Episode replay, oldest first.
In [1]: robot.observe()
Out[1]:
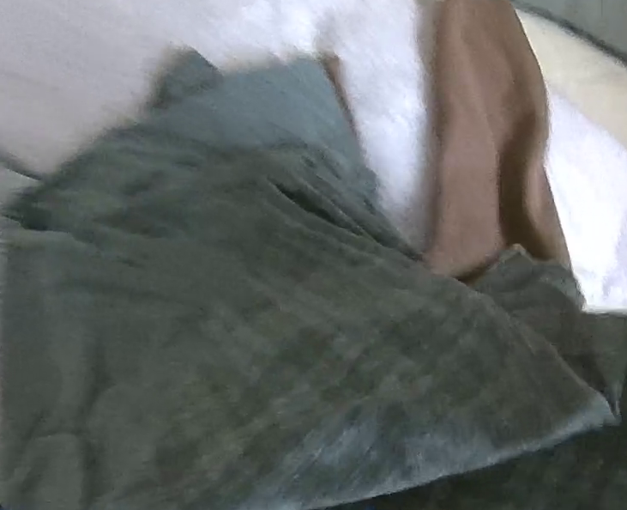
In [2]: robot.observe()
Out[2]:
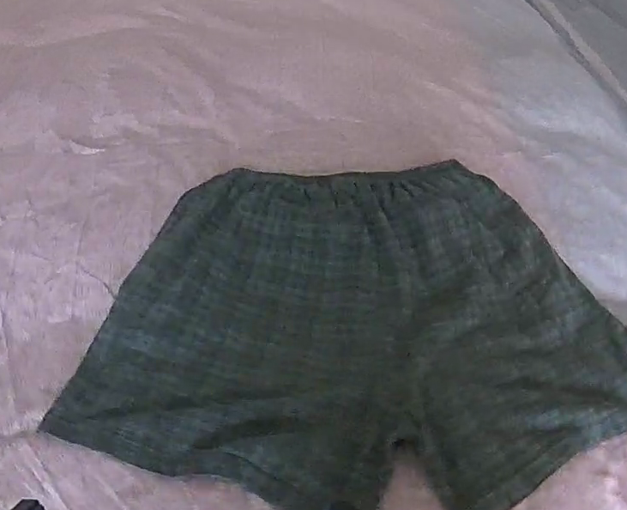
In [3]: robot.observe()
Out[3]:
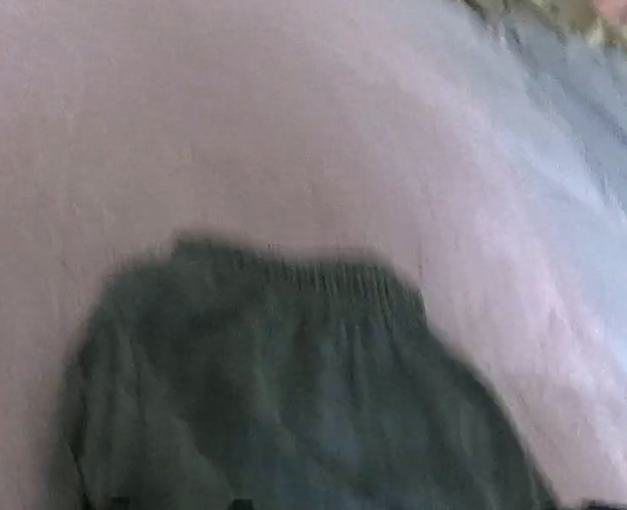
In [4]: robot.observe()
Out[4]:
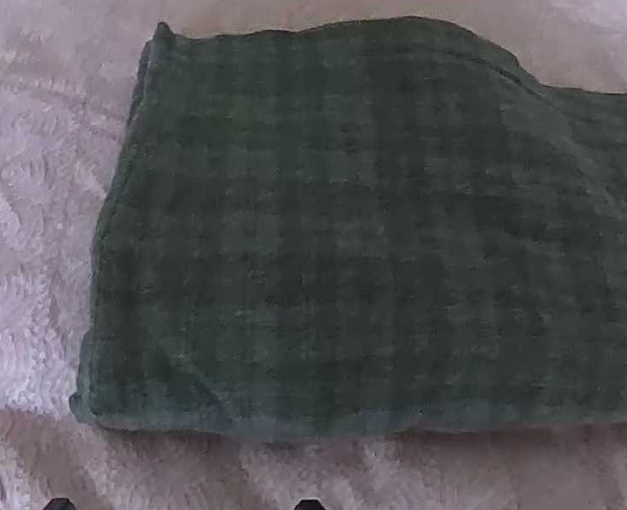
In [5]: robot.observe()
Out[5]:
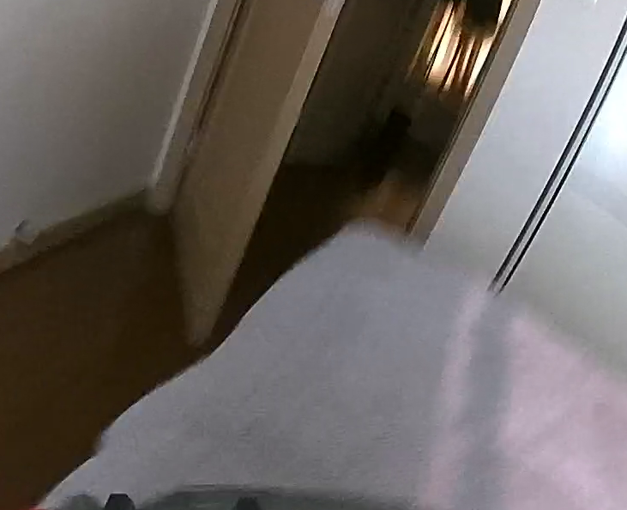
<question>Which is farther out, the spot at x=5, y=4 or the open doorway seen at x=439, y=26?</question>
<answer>open doorway seen at x=439, y=26</answer>
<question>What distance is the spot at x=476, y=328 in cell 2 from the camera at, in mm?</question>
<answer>567</answer>
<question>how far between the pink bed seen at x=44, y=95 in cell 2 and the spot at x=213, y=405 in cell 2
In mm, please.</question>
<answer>511</answer>
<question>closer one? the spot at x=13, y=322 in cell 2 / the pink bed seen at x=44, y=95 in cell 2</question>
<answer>spot at x=13, y=322 in cell 2</answer>
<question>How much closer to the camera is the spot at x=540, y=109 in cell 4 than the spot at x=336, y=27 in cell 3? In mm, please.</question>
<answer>326</answer>
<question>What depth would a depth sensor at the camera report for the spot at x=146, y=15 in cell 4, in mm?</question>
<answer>305</answer>
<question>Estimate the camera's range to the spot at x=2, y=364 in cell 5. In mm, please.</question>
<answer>1313</answer>
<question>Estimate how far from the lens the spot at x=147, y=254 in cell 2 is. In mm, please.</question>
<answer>590</answer>
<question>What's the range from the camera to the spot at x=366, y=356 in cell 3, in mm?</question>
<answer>241</answer>
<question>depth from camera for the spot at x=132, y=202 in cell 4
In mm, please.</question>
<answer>224</answer>
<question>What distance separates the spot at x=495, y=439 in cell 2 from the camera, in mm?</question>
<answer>474</answer>
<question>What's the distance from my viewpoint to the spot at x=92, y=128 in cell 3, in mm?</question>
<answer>294</answer>
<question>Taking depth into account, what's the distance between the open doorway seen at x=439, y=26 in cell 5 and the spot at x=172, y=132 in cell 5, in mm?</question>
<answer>2130</answer>
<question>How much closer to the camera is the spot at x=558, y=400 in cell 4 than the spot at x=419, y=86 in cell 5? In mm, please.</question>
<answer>3590</answer>
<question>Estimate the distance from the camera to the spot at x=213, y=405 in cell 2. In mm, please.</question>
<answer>483</answer>
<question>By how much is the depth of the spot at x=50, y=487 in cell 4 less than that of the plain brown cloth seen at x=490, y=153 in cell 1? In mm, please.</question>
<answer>218</answer>
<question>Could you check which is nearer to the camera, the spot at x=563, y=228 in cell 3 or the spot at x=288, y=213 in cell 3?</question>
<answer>spot at x=288, y=213 in cell 3</answer>
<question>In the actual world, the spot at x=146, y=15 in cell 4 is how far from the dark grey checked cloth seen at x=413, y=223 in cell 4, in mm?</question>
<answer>179</answer>
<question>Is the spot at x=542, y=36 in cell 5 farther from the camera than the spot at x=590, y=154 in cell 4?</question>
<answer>yes</answer>
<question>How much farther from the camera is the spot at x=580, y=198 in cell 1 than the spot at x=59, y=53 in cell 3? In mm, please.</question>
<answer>120</answer>
